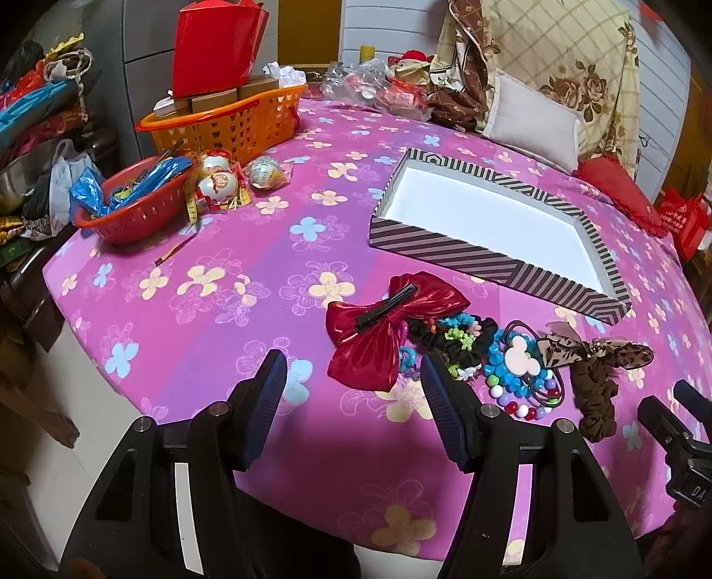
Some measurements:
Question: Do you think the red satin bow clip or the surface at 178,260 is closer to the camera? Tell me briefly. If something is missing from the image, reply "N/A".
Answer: Looks like the red satin bow clip.

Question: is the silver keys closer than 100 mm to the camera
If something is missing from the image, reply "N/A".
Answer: N/A

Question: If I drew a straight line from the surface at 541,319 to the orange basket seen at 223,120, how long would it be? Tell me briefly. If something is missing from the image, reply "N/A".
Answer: ~461 mm

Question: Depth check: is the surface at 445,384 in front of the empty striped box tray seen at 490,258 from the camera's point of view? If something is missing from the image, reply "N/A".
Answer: Yes.

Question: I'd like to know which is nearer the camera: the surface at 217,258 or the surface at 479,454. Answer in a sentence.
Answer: The nearer one is the surface at 479,454.

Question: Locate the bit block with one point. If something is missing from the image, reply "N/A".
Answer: N/A

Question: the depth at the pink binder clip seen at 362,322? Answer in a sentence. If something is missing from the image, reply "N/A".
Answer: N/A

